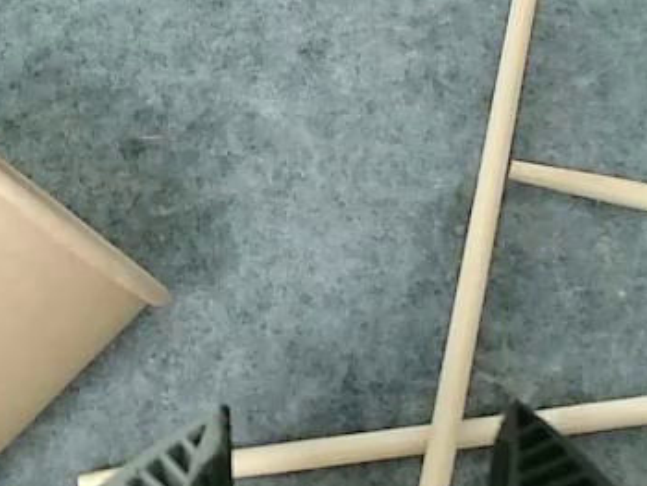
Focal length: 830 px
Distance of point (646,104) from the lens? 19.5 cm
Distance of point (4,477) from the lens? 17.2 cm
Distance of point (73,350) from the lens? 14.3 cm
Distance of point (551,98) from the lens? 19.6 cm
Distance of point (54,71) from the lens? 20.2 cm
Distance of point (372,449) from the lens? 16.9 cm
